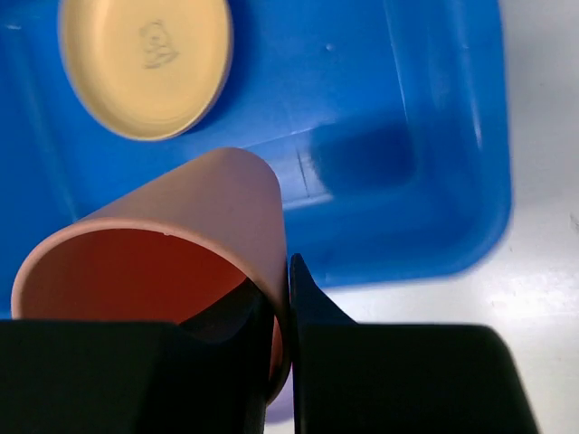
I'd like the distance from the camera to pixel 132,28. About 0.376 m.
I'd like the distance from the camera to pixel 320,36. About 0.341 m.
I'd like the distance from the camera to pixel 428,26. About 0.241 m.
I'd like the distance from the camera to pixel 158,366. About 0.032 m.
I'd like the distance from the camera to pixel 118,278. About 0.145 m.
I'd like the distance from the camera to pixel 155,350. About 0.032 m.
